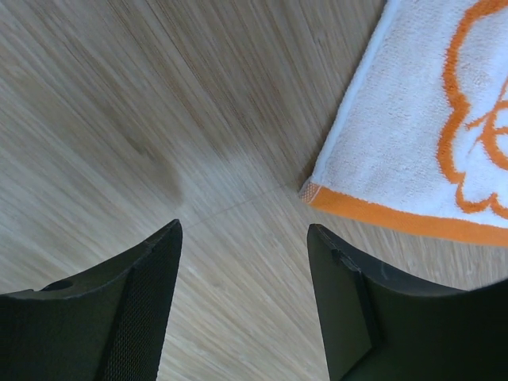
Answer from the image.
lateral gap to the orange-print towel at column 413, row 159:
3.4 inches to the right
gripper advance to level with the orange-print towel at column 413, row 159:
1.3 inches
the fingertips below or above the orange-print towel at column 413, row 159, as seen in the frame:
below
